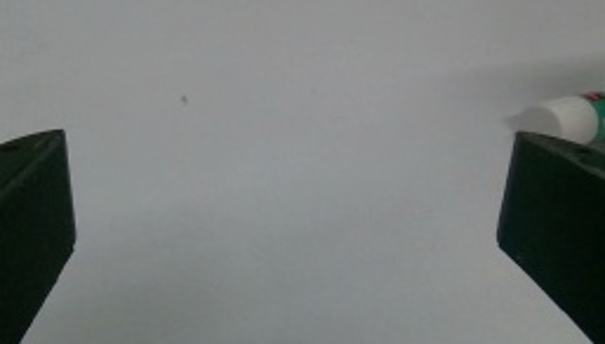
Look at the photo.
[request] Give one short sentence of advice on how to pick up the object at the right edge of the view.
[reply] Move the gripper to the right so the object sits between the fingers, then close them gently around it.
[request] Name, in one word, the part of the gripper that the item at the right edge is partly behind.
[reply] Finger
[request] Would you say the small white-capped tube at column 594, row 114 or the point at column 165, row 156 is farther from the camera?
[reply] small white-capped tube at column 594, row 114
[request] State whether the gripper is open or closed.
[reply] It is open.
